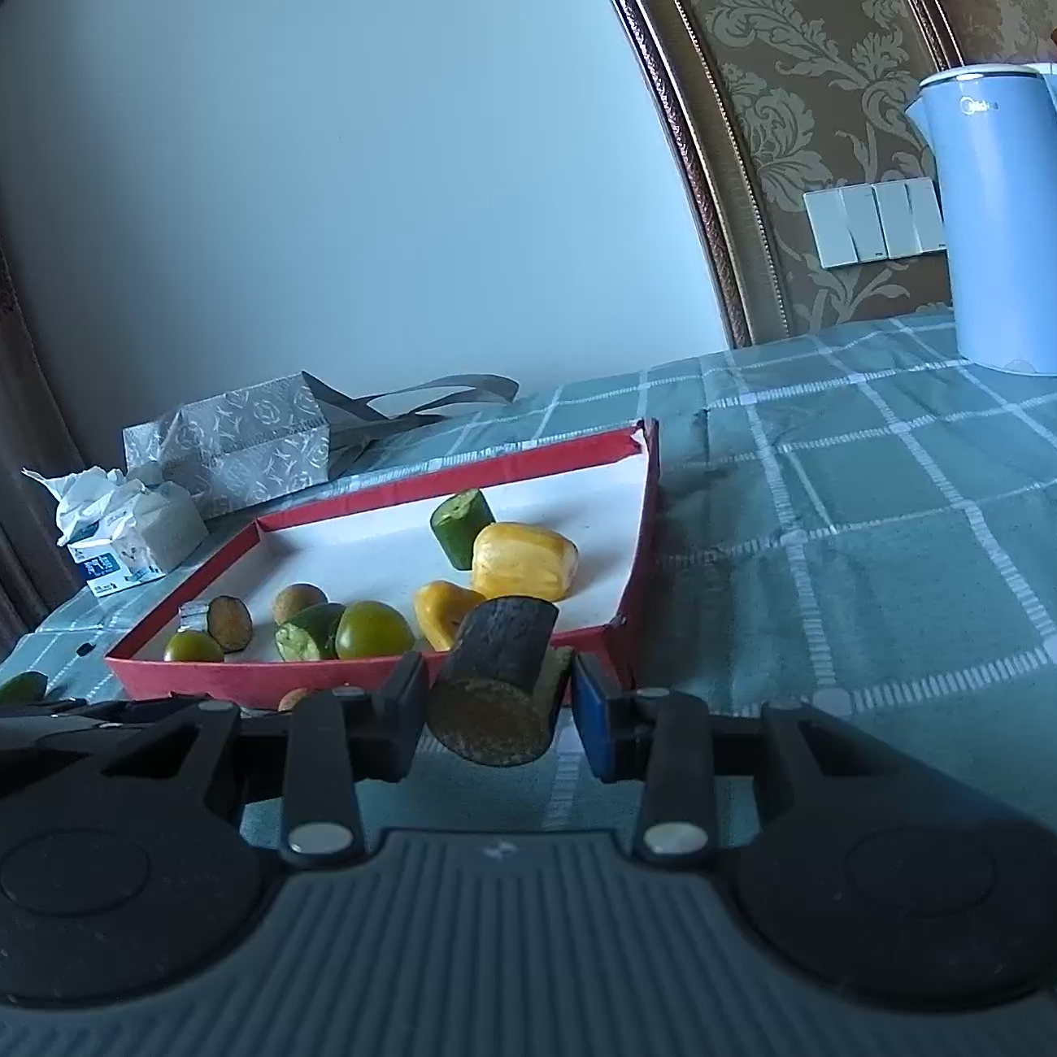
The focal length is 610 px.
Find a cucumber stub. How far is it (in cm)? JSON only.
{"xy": [463, 515], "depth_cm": 31.7}
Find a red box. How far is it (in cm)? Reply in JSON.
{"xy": [589, 489], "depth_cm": 36.2}
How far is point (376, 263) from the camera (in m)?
0.777
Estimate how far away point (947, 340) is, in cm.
40.1
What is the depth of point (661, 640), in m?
0.228
